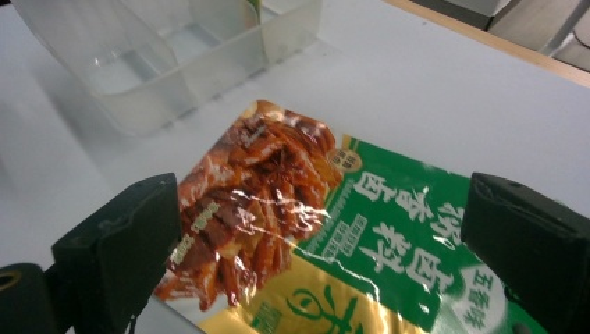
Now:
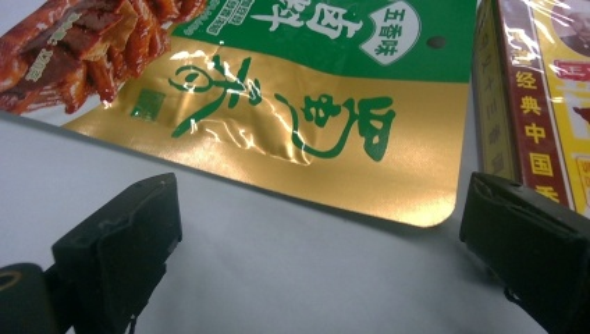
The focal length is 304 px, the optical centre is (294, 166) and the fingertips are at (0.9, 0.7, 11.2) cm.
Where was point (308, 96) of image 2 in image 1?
out of view
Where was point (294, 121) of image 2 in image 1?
out of view
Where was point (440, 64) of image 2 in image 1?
out of view
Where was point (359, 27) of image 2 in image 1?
[450, 281]
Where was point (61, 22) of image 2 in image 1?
[203, 208]
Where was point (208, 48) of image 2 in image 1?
[321, 275]
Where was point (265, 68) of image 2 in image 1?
[368, 314]
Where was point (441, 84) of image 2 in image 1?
out of view
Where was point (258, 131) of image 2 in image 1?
out of view
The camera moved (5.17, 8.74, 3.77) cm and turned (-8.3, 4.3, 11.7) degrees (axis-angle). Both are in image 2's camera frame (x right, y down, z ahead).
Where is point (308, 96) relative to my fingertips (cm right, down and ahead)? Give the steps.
In image 1: out of view, so can't triangulate
Depth ~ 12.6 cm
Right of the camera = (x - centre x) * depth / focal length = (308 - 294) * 12.6 / 304 = 0.6 cm
Down from the camera = (y - centre y) * depth / focal length = (96 - 166) * 12.6 / 304 = -2.9 cm
Offset = (right, down, depth) - fingertips = (0.6, -2.9, 12.6) - (0.9, 0.7, 11.2) = (-0.3, -3.6, 1.4) cm
Is that point where the fingertips would close? no
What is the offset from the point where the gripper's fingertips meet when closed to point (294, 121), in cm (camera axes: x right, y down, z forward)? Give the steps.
In image 1: out of view, so can't triangulate
Depth ~ 12.2 cm
Right of the camera = (x - centre x) * depth / focal length = (294 - 294) * 12.2 / 304 = 0.0 cm
Down from the camera = (y - centre y) * depth / focal length = (121 - 166) * 12.2 / 304 = -1.8 cm
Offset = (right, down, depth) - fingertips = (0.0, -1.8, 12.2) - (0.9, 0.7, 11.2) = (-0.9, -2.5, 1.0) cm
Is that point where the fingertips would close? no
